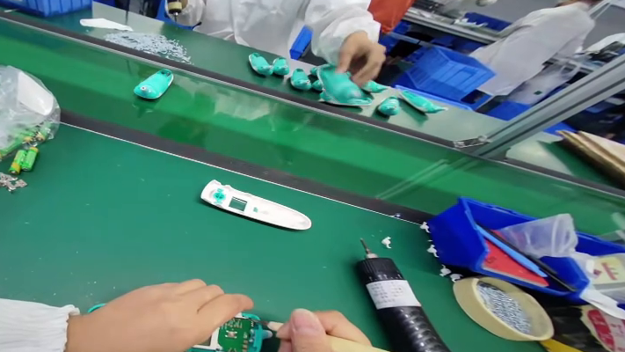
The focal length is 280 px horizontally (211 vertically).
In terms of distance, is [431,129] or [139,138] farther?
[431,129]

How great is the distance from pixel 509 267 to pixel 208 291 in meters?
0.344

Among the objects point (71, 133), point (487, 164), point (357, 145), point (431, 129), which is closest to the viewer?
point (71, 133)

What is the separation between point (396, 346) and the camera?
28.1 centimetres

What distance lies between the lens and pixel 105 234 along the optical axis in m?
0.208

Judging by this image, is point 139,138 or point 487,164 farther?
point 487,164

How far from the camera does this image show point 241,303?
0.591 feet

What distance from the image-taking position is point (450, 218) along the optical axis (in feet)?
1.526

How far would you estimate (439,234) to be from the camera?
461mm

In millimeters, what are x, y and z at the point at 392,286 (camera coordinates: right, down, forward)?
(71, 141, 311)

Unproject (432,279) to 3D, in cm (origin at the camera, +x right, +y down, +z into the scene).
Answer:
(12.8, 16.2, 40.1)

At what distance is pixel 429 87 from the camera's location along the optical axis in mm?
3236

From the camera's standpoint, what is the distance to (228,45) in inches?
36.54

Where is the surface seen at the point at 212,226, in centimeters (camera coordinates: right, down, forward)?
(-9.9, 7.0, 28.5)

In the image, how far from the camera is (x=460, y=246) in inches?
16.58

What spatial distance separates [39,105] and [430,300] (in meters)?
0.515

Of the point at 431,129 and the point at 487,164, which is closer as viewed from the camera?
the point at 487,164

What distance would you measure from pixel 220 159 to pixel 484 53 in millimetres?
3753

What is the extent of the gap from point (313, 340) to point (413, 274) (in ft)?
0.793

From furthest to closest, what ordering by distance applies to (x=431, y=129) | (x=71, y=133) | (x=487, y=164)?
(x=431, y=129), (x=487, y=164), (x=71, y=133)

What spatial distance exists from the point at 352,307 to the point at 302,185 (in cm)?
20.3

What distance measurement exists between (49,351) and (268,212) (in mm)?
266

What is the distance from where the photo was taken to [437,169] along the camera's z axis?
0.820 m
